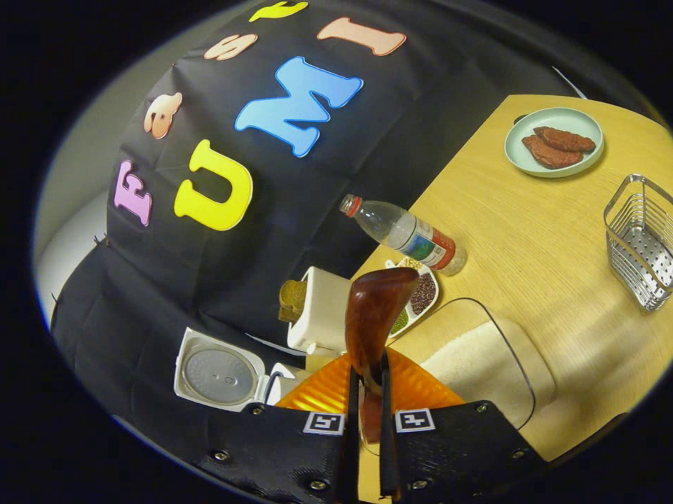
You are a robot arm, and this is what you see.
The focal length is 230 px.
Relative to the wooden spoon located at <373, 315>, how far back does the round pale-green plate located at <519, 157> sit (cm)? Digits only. 17.9
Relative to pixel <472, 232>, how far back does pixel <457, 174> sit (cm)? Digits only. 11.6
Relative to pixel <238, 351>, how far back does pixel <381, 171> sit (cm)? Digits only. 15.2
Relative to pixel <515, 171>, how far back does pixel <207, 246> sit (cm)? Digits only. 52.0
